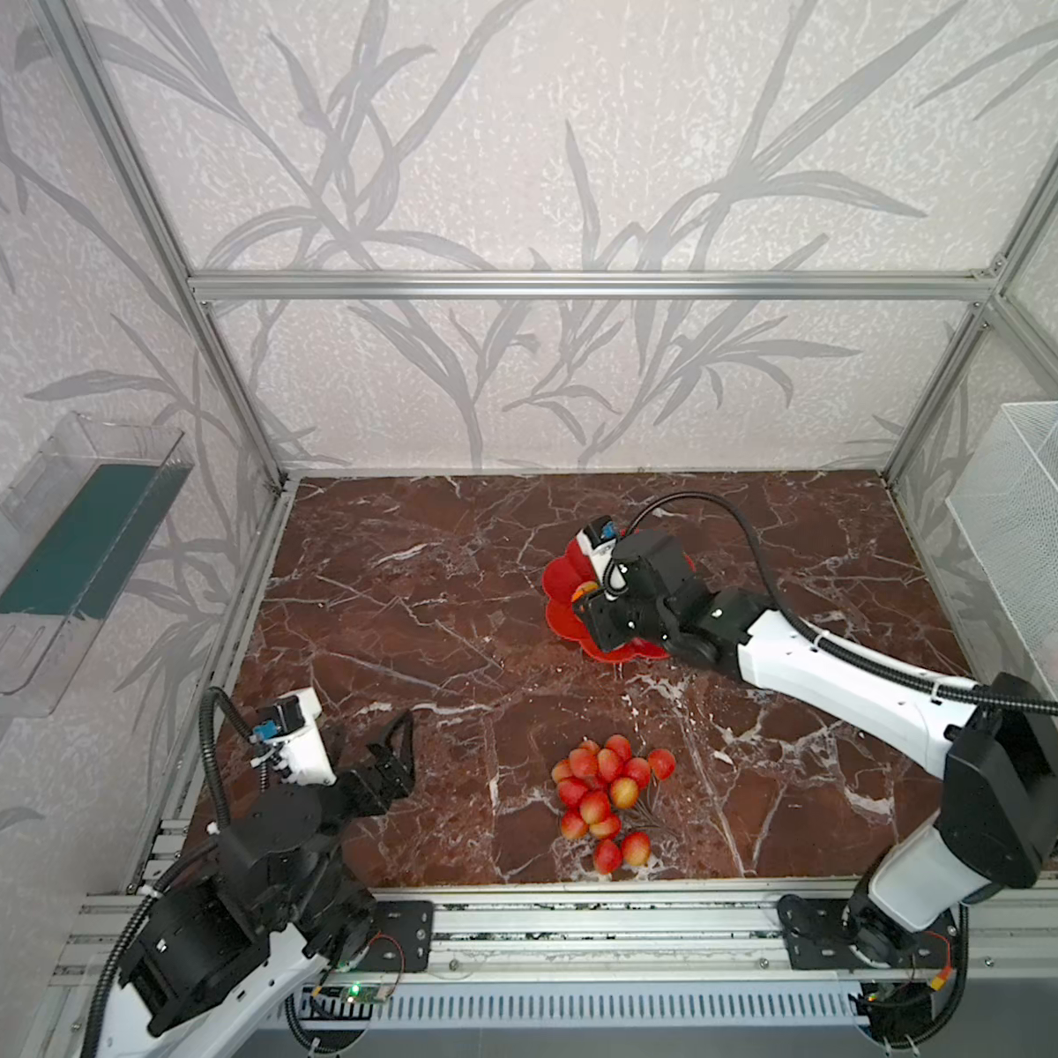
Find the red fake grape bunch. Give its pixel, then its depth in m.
(597, 781), 0.831 m
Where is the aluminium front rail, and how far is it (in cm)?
(476, 933), 76.6 cm
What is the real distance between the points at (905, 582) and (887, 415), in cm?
31.6
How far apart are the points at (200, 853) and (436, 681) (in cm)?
46.1
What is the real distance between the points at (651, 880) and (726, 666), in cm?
36.4
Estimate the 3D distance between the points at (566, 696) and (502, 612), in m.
0.18
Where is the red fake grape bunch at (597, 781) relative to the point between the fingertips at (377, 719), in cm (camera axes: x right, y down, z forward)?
24.9, 11.3, 11.6
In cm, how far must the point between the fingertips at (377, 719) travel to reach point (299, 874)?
20.1
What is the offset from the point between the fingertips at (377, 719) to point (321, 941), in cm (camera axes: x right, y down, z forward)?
-3.2, 19.1, -8.3
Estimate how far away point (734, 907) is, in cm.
79.0
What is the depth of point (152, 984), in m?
0.49
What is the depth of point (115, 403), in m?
0.84
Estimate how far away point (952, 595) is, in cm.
111.7
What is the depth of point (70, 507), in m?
0.75
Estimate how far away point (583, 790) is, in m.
0.82
